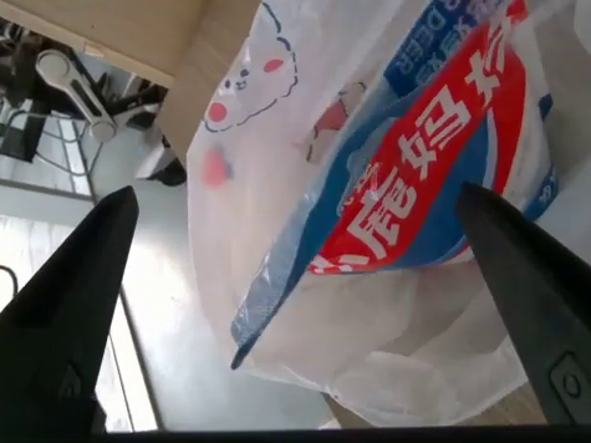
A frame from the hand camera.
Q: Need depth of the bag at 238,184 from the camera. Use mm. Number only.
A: 264
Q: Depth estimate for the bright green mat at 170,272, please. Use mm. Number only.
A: not visible
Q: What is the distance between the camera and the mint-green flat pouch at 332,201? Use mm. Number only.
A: not visible
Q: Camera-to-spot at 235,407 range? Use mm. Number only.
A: 1440
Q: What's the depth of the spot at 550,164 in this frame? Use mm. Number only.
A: 186
